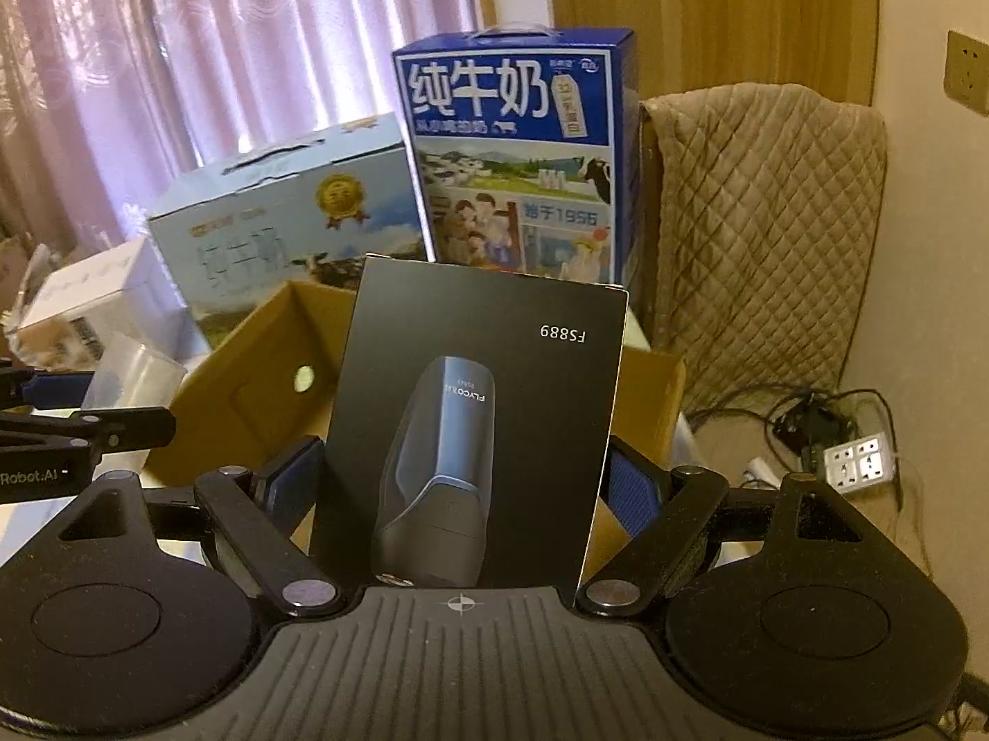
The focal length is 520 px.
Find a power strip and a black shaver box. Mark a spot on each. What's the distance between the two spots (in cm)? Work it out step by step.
Power strip: pixel (861, 465), depth ≈ 56.9 cm
Black shaver box: pixel (476, 395), depth ≈ 11.1 cm
Difference in the image plane ≈ 60.9 cm
Depth difference = 56.9 - 11.1 = 45.8 cm
Distance = √(difference in the image plane² + depth difference²) = √(60.9² + 45.8²) = 76.2 cm
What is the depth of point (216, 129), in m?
1.274
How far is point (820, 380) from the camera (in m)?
0.748
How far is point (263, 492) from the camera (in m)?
0.095
